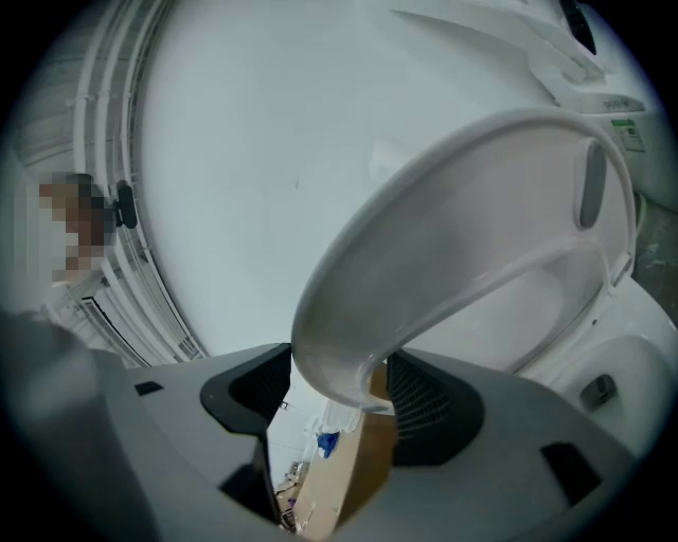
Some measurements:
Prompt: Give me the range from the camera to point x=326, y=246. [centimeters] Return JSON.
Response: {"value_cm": 51.2}

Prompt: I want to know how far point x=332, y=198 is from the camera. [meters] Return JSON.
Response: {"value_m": 0.433}

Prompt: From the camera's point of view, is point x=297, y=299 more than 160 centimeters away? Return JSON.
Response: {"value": false}

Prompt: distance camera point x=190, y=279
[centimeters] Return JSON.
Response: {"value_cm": 95.2}

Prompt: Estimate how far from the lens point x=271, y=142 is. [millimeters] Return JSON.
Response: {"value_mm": 388}

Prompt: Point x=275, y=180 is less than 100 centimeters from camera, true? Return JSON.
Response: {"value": true}

